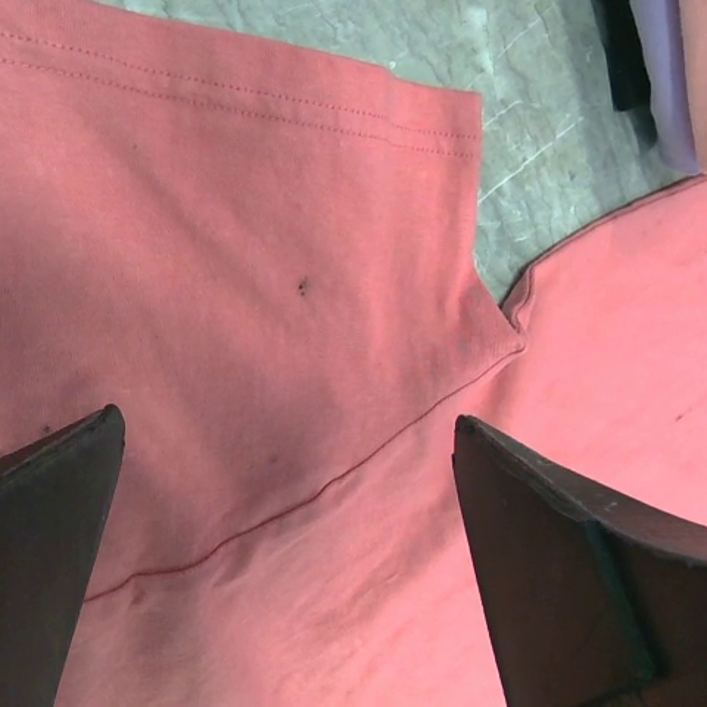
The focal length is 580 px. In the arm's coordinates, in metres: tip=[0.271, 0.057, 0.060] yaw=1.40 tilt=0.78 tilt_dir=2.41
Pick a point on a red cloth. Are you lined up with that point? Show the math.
Red cloth: at (201, 229)
Where the gripper would land if lowered straight down: (221, 377)
Offset right in the image ≈ -0.005 m
Offset up in the image ≈ 0.048 m
Image right, in the arm's axes = (cos(yaw), sin(yaw)) = (cos(1.40), sin(1.40)) = (0.170, 0.985)
Image up, in the arm's axes = (-sin(yaw), cos(yaw)) = (-0.985, 0.170)
Move = offset right · image right + offset up · image up = -0.005 · (0.170, 0.985) + 0.048 · (-0.985, 0.170) = (-0.048, 0.003) m
Goal = tip + move = (0.271, 0.057) + (-0.048, 0.003) = (0.223, 0.060) m
Length of the move = √((-0.048)² + 0.003²) = 0.048 m
Lined up (within 0.02 m)? 0.048 ≥ 0.02, so no
